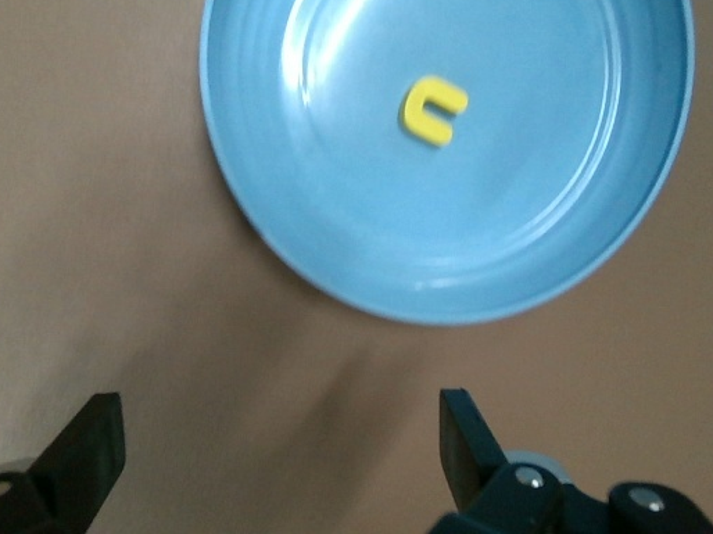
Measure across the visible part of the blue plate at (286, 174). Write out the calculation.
True span ≈ 19.4 cm
Opposite edges: (201, 97), (690, 97)
Apparent span = 690 - 201 = 489 px
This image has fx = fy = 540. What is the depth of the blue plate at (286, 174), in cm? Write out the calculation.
Depth = focal length × true span / apparent span = 540 × 19.4 / 489 = 21.4 cm
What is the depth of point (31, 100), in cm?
20.4
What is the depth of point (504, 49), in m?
0.224
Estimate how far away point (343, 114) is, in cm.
21.8
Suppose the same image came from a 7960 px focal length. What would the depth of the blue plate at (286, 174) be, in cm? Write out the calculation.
Depth = focal length × true span / apparent span = 7960 × 19.4 / 489 = 315.8 cm
